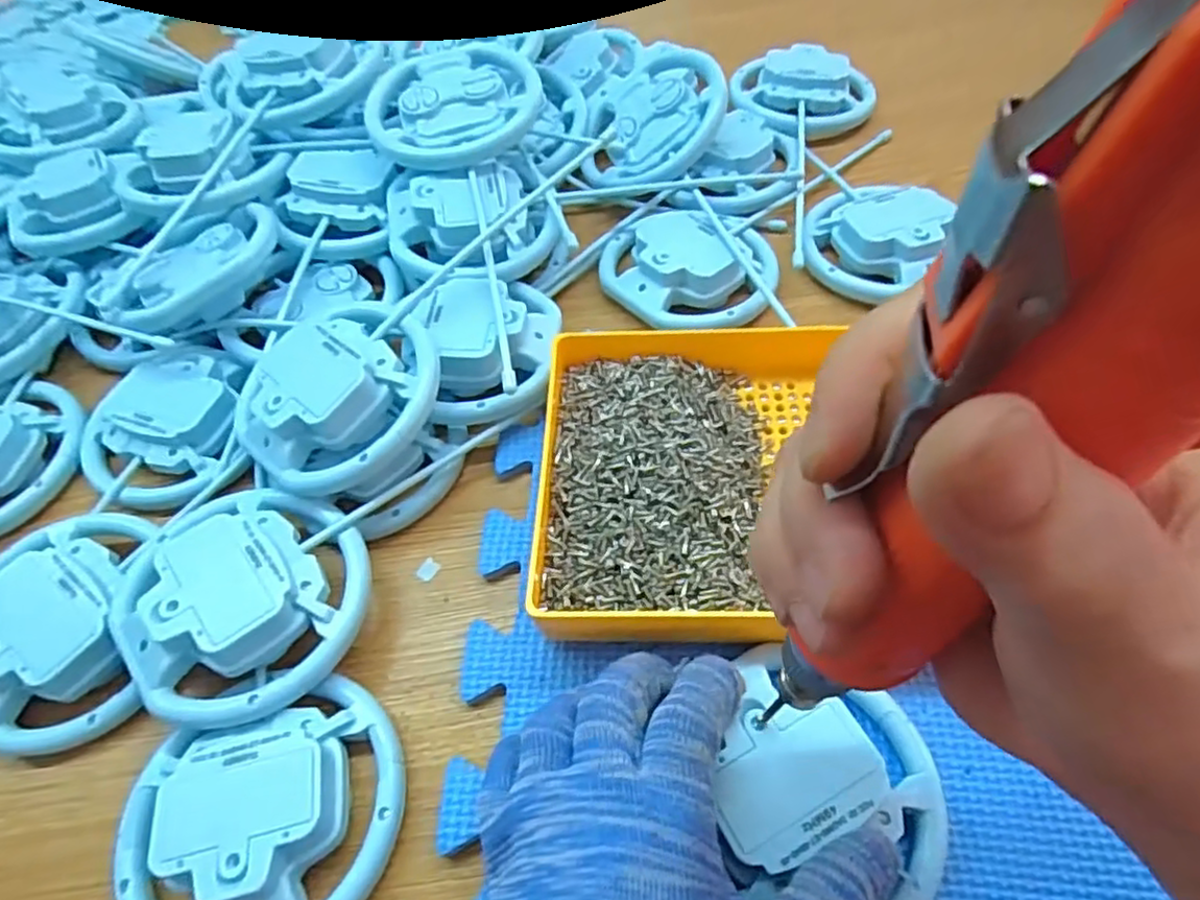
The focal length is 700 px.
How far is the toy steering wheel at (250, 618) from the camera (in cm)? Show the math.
Edge pixels: (111, 607), (368, 605)
Physical size ≈ 11.1 cm
Size in pixels = √((368 − 111)² + (607 − 605)²) = 257 px
Depth = focal length × physical size ÷ size in pixels = 700 × 11.1 ÷ 257 = 30.2 cm
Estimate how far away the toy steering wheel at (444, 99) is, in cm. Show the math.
Edge pixels: (366, 129), (544, 91)
Physical size ≈ 10.9 cm
Size in pixels = √((544 − 366)² + (129 − 91)²) = 182 px
Depth = focal length × physical size ÷ size in pixels = 700 × 10.9 ÷ 182 = 41.9 cm
